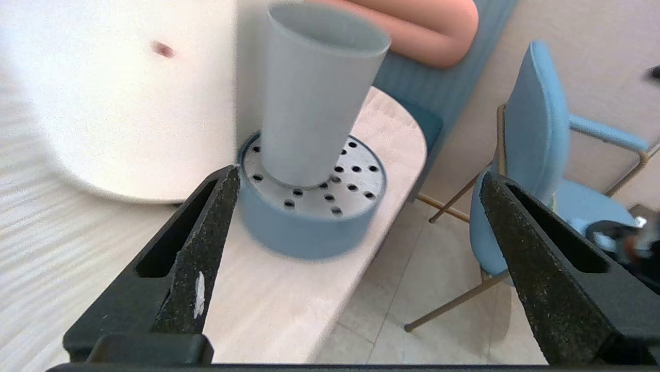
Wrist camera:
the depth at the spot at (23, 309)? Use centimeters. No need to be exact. 26cm
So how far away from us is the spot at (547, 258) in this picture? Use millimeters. 85mm
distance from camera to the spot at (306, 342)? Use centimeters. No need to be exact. 27cm
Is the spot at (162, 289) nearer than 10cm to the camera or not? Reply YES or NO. YES
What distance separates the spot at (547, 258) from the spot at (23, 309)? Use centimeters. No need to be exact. 35cm
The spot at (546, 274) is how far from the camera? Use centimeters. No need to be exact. 9cm
